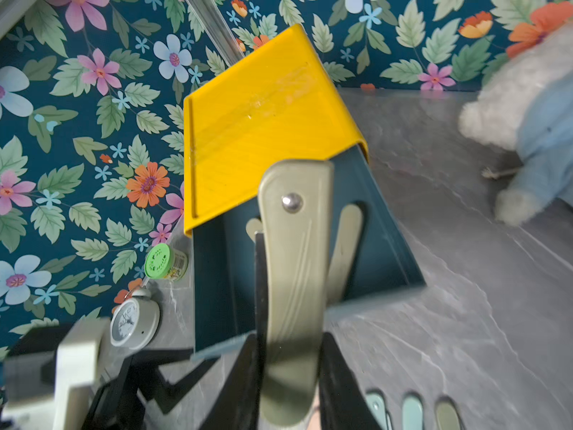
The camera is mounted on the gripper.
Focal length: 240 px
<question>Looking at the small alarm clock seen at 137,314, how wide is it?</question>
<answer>About 9.4 cm.</answer>
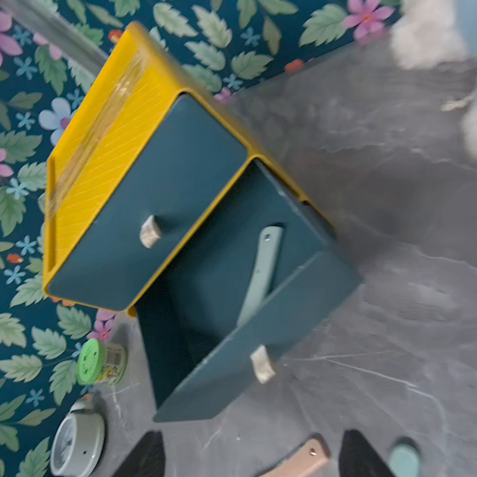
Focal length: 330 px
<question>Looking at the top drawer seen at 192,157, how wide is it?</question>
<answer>About 6.8 cm.</answer>
